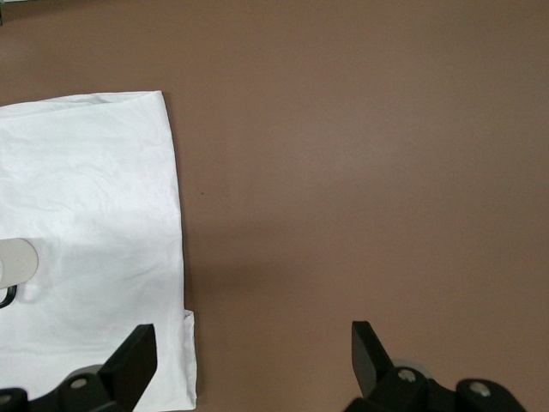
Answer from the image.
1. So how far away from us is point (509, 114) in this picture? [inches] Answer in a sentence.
Its depth is about 22.7 inches.
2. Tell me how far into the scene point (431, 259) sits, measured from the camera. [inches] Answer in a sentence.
That's 23.8 inches.
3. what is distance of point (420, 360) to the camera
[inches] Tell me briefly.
24.5 inches from the camera.
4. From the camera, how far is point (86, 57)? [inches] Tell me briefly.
Roughly 23.9 inches.
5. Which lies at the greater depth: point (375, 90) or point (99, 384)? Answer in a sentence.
The farther one is point (375, 90).
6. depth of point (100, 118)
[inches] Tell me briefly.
About 23.7 inches from the camera.
